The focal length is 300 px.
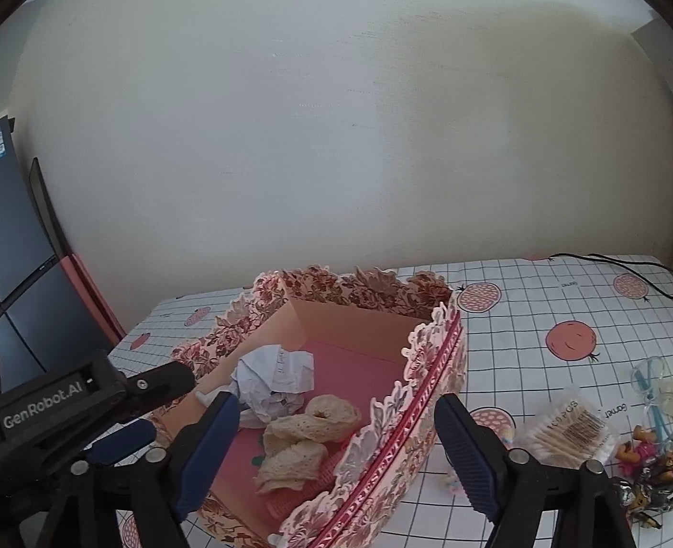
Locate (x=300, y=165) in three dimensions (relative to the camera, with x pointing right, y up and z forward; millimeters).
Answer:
(-68, 210, 535)

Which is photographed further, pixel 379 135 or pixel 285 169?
pixel 285 169

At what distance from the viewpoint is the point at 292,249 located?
642 millimetres

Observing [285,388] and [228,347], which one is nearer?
[285,388]

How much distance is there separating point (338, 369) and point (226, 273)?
0.54 meters

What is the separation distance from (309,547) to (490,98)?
1.811ft

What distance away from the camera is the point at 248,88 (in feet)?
1.57

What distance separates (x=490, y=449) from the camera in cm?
6.7

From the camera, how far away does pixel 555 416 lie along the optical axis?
0.574 feet

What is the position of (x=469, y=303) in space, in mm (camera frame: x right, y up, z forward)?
(181, -36, 371)

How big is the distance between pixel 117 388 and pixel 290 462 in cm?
16.0

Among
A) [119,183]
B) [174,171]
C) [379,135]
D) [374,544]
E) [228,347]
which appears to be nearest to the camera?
[374,544]

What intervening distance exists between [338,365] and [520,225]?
385mm

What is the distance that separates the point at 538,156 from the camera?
0.37m

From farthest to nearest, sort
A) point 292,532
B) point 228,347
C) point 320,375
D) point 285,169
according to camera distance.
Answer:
1. point 285,169
2. point 320,375
3. point 228,347
4. point 292,532

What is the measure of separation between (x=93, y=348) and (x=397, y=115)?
67.20 inches

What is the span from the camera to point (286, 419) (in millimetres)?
224

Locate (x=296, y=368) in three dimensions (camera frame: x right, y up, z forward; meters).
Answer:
(-0.040, -0.095, 0.285)

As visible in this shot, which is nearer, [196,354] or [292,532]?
[292,532]

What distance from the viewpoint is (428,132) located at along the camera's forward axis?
425mm

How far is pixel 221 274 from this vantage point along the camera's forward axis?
2.532 ft

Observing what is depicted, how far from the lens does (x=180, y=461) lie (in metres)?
0.06

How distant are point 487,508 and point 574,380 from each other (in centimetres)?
25.7
